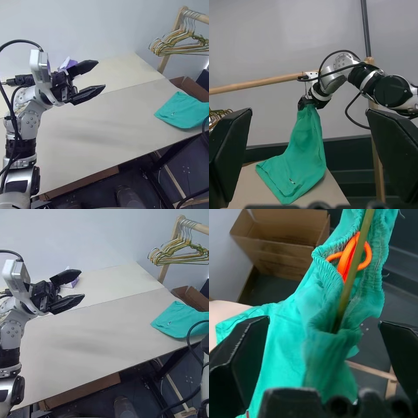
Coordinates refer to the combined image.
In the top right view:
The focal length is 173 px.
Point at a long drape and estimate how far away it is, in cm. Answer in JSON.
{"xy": [303, 152], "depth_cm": 60.0}
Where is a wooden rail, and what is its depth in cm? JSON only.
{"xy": [258, 81], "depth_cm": 66.4}
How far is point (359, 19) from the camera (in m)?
1.028
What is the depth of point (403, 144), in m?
0.071
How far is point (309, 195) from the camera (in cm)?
43.9
